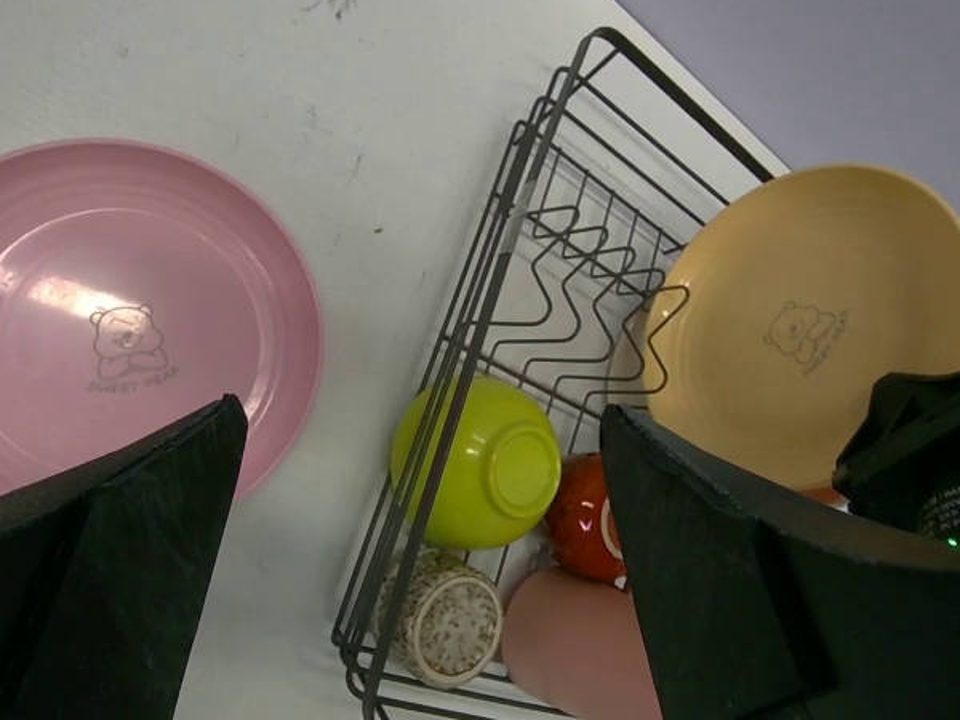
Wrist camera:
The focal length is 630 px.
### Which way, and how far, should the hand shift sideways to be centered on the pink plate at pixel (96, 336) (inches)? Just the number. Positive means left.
+6.9

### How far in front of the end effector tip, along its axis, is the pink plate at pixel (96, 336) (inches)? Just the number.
4.8

